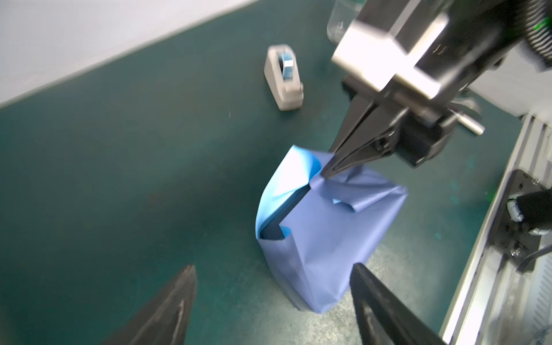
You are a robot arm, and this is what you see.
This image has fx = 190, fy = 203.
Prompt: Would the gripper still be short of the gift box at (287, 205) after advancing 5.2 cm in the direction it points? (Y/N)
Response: Y

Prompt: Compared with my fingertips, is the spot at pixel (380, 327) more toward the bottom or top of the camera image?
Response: bottom

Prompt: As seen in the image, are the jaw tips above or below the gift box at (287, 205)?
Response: below

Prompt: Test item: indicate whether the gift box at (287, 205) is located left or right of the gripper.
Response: right

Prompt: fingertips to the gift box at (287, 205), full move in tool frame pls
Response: 1.6 cm right, then 2.7 cm down, then 8.9 cm forward

